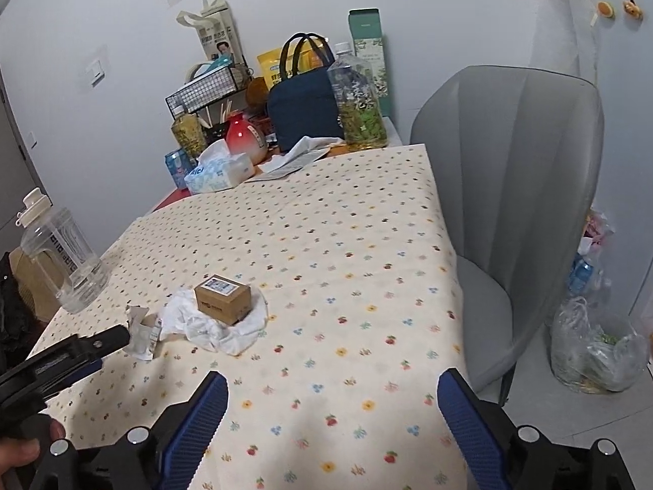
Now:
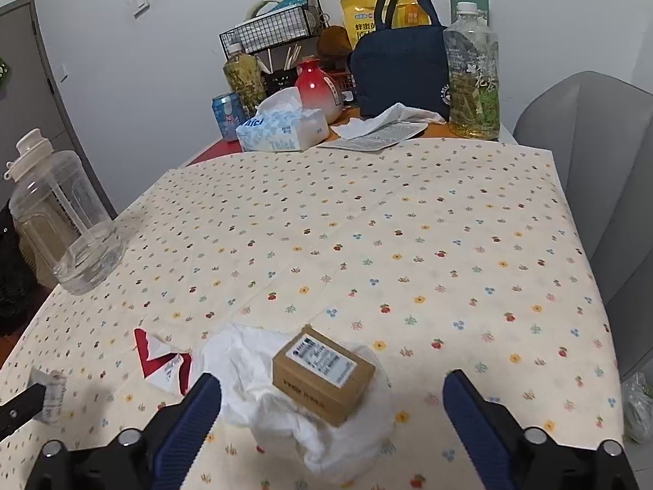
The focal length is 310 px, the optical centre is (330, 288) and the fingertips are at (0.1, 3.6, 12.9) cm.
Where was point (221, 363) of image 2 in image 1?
[173, 311]
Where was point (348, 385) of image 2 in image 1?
[233, 294]
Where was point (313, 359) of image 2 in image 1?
[215, 286]
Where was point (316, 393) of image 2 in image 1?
[216, 302]
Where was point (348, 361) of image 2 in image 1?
[234, 285]
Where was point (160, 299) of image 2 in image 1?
[137, 296]
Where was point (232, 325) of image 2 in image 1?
[181, 293]
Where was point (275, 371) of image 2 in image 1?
[197, 299]
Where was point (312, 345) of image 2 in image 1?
[215, 281]
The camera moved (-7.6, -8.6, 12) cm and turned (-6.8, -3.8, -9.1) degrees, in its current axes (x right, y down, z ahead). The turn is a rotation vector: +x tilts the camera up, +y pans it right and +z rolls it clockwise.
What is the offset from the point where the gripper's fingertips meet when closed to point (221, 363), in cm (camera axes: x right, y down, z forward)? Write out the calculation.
Same point in image 1: (173, 311)
Lens distortion: noticeable, but triangulation still works here
Corrected for the turn = (173, 311) rotated by (6.8, 3.8, 9.1) degrees = (199, 251)
Shift in y = 251 - 363 = -112 px
Pixels from centre = 251 - 288 = -37 px
Depth = (focal length · move down - pixels from centre · move ahead) / shift = (310 · (-8.6) - (-37) · 12) / (-112) = (-2666 - (-444)) / (-112) = -2222 / (-112) = 19.8 cm
Right of the camera ≈ -7.5 cm
Down from the camera ≈ 5.2 cm
Offset = (right, down, depth) - fingertips = (-7.5, 5.2, 19.8) - (0.1, 3.6, 12.9) = (-7.6, 1.6, 6.9) cm
If I closed now, would that point be between the fingertips? no
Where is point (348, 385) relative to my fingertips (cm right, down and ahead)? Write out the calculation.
Same point in image 1: (233, 294)
Lens distortion: small
Corrected for the turn = (233, 294) rotated by (6.8, 3.8, 9.1) degrees = (258, 244)
Shift in y = 244 - 385 = -141 px
Pixels from centre = 244 - 288 = -44 px
Depth = (focal length · move down - pixels from centre · move ahead) / shift = (310 · (-8.6) - (-44) · 12) / (-141) = (-2666 - (-528)) / (-141) = -2138 / (-141) = 15.2 cm
Right of the camera = (x - centre x) · depth / focal length = (348 - 330) · 15.2 / 310 = 0.9 cm
Down from the camera = (y - centre y) · depth / focal length = (385 - 288) · 15.2 / 310 = 4.8 cm
Offset = (right, down, depth) - fingertips = (0.9, 4.8, 15.2) - (0.1, 3.6, 12.9) = (0.8, 1.2, 2.3) cm
If I closed now, would that point be between the fingertips? no
